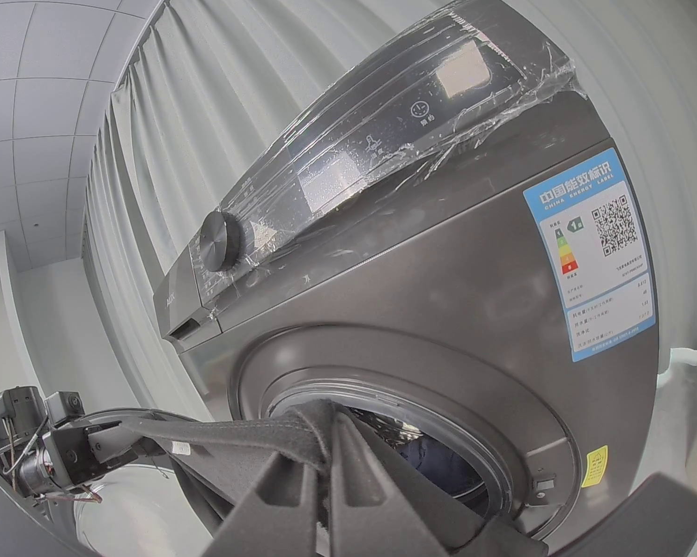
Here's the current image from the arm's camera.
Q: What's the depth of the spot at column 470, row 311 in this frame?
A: I'd estimate 14.4 centimeters.
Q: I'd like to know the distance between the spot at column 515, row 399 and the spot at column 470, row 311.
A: Looks like 8.0 centimeters.
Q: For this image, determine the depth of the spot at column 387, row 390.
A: The spot at column 387, row 390 sits about 19.7 centimeters away.
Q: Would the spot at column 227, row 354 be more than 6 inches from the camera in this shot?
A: Yep.
